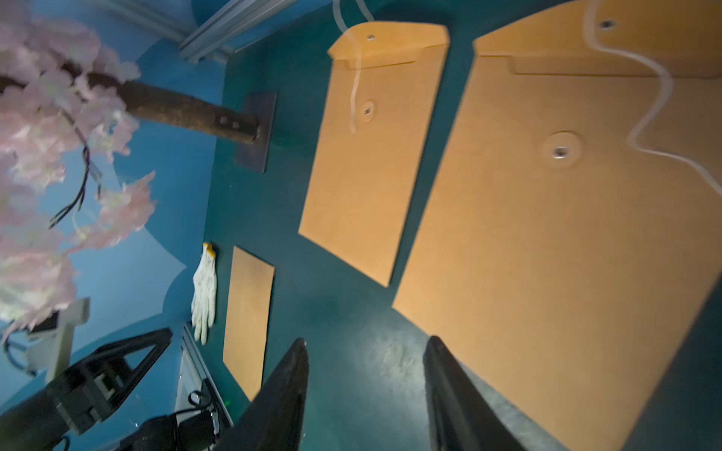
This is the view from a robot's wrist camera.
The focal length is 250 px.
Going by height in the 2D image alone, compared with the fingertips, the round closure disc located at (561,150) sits higher.
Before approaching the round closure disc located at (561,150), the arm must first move 14.0 cm to the right and 4.3 cm up.
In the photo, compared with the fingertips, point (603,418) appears lower.
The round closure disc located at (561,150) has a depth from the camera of 17.9 cm.
